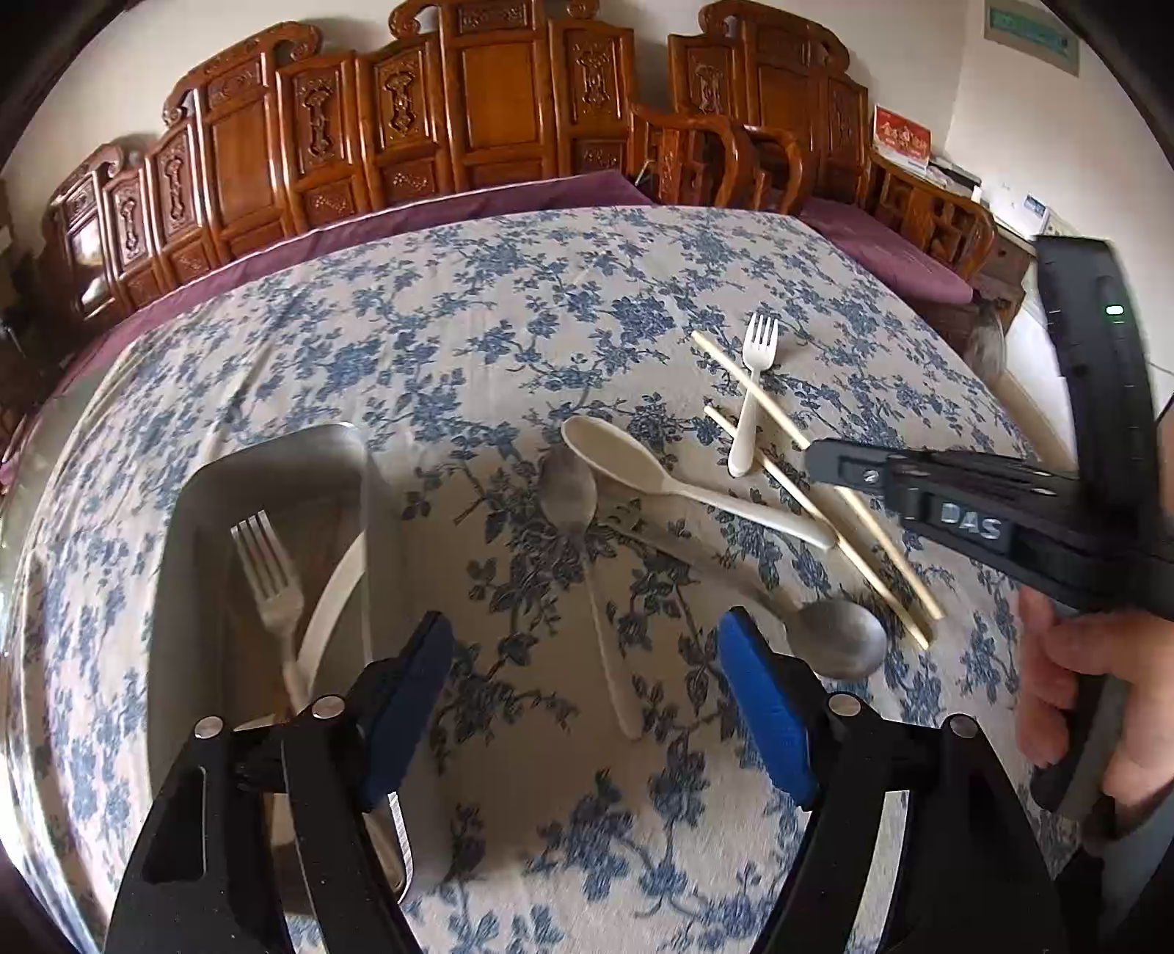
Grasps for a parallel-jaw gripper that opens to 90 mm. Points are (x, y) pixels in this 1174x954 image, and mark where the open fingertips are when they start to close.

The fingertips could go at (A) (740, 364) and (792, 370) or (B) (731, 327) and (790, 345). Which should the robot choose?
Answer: B

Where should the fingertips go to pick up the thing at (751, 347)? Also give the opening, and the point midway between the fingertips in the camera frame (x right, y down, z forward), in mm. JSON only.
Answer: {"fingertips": [[731, 337], [787, 354]], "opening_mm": 46, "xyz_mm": [133, -118, 314]}

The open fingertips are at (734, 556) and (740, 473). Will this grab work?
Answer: No

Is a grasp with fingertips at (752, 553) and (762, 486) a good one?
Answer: Yes

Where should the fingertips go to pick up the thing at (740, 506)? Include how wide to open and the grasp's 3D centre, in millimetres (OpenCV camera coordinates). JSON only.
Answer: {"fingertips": [[754, 542], [762, 495]], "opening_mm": 32, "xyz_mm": [91, 10, 227]}

